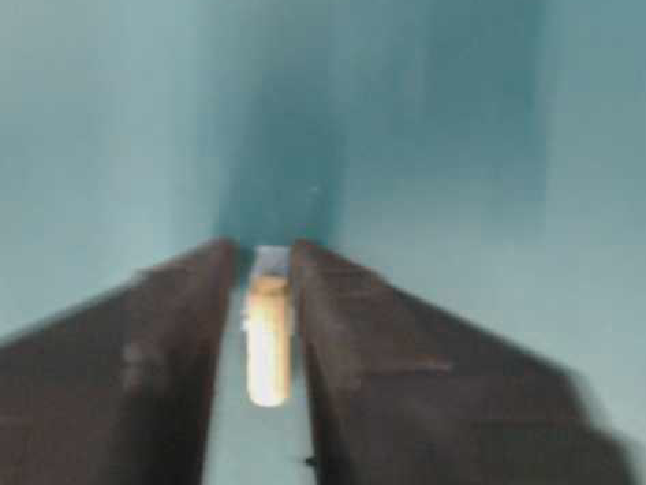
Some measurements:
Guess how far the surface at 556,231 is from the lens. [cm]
Around 17.3 cm.
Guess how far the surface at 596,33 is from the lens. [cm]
Around 16.2 cm.
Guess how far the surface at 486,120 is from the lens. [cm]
Around 16.6 cm.
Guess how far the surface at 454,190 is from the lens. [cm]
Around 17.0 cm.
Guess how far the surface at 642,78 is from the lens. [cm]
Around 16.5 cm.
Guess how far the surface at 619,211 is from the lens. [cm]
Around 17.2 cm.
